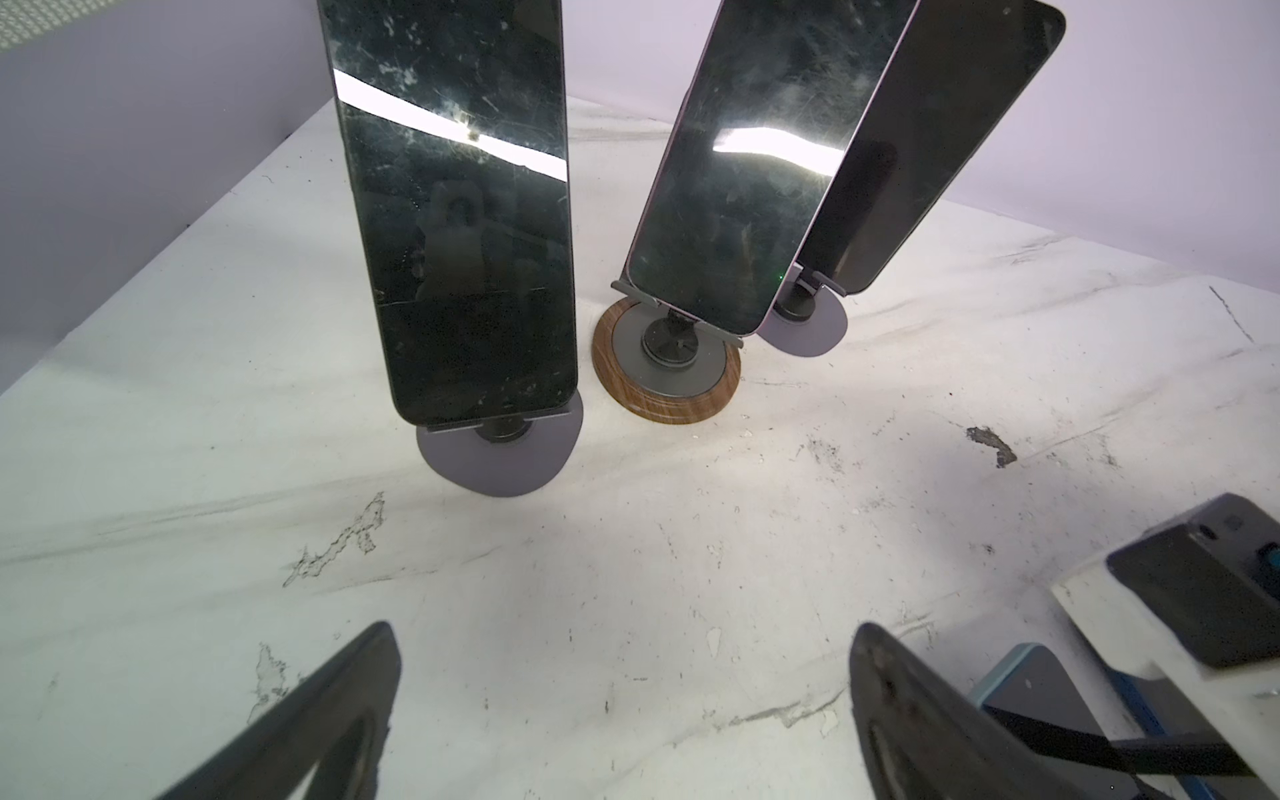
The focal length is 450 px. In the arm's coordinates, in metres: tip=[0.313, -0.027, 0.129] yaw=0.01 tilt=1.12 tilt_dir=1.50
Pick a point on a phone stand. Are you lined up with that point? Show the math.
Phone stand: at (504, 457)
Going straight down, the gripper lands at: (579, 705)
Error right in the image ≈ -0.045 m
Error up in the image ≈ 0.099 m
Image right, in the arm's axes = (cos(yaw), sin(yaw)) = (cos(0.01), sin(0.01)) = (1.000, 0.010)
Image up, in the arm's axes = (-sin(yaw), cos(yaw)) = (-0.010, 1.000)
Move = error right × image right + error up × image up = -0.045 × (1.000, 0.010) + 0.099 × (-0.010, 1.000) = (-0.046, 0.099) m
Target = tip + move = (0.313, -0.027) + (-0.046, 0.099) = (0.267, 0.072) m
Distance to move = √((-0.046)² + 0.099²) = 0.109 m
Lined up (within 0.02 m)? 0.109 ≥ 0.02, so no
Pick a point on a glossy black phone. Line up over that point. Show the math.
Glossy black phone: at (447, 71)
Going straight down, the gripper lands at: (579, 705)
Error right in the image ≈ -0.064 m
Error up in the image ≈ 0.146 m
Image right, in the arm's axes = (cos(yaw), sin(yaw)) = (cos(0.01), sin(0.01)) = (1.000, 0.010)
Image up, in the arm's axes = (-sin(yaw), cos(yaw)) = (-0.010, 1.000)
Move = error right × image right + error up × image up = -0.064 × (1.000, 0.010) + 0.146 × (-0.010, 1.000) = (-0.065, 0.145) m
Target = tip + move = (0.313, -0.027) + (-0.065, 0.145) = (0.248, 0.118) m
Distance to move = √((-0.065)² + 0.145²) = 0.159 m
Lined up already (within 0.02 m)? 0.159 ≥ 0.02, so no
